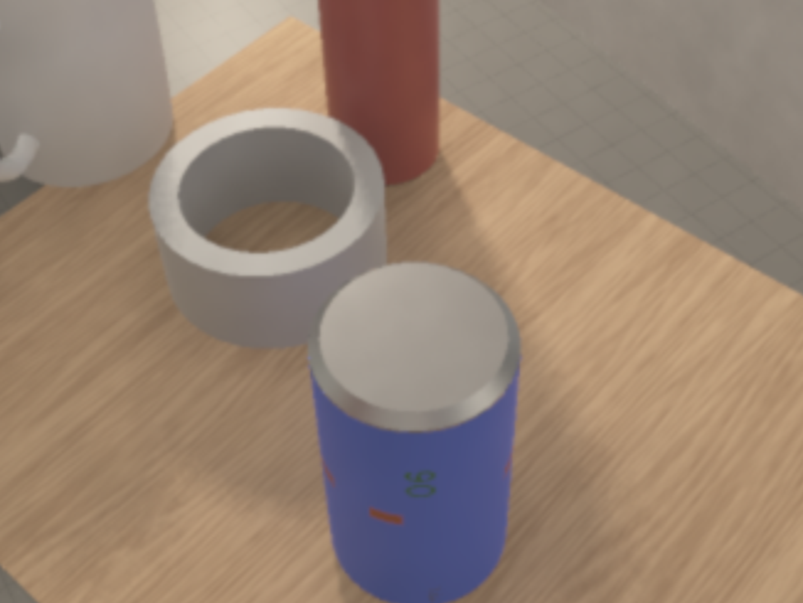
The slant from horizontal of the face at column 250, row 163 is 90°.
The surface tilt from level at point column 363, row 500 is 90°.
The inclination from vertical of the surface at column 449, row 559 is 0°.
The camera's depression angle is 50°.
